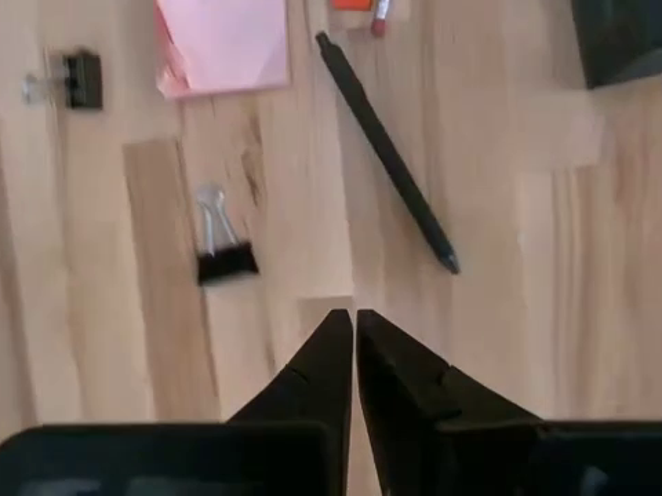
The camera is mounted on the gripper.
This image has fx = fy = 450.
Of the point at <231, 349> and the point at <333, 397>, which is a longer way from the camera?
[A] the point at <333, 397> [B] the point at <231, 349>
B
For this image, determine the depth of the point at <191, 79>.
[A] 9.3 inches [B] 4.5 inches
A
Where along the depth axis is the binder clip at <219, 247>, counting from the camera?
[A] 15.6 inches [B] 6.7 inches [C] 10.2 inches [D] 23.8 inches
C
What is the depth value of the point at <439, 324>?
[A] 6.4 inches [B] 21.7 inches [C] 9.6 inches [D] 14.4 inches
C
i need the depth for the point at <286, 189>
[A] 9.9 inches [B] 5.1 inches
A
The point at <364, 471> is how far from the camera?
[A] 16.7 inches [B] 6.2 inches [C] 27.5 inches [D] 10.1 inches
D
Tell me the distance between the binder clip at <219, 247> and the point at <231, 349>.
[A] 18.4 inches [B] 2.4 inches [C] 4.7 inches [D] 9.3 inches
B
